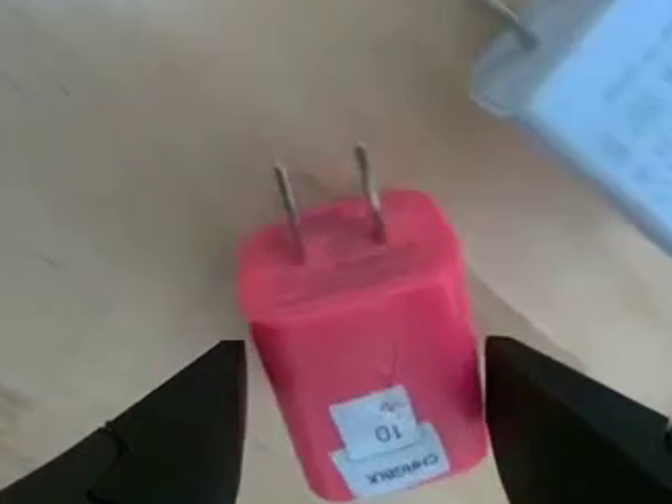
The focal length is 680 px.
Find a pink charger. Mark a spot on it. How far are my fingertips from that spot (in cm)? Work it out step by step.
Where the fingertips would meet: pixel (380, 376), depth ≈ 10.9 cm
Pink charger: pixel (353, 343), depth ≈ 10.0 cm
Forward = object depth − fingertip depth = 10.0 − 10.9 = -0.9 cm
Right of the fingertips ≈ -0.5 cm
Down from the fingertips ≈ -0.6 cm
Distance = √(forward² + right² + down²) = √((-0.9)² + (-0.5)² + (-0.6)²) = 1.2 cm
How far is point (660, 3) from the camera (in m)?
0.091
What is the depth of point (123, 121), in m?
0.112
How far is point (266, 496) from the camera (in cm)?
15.2
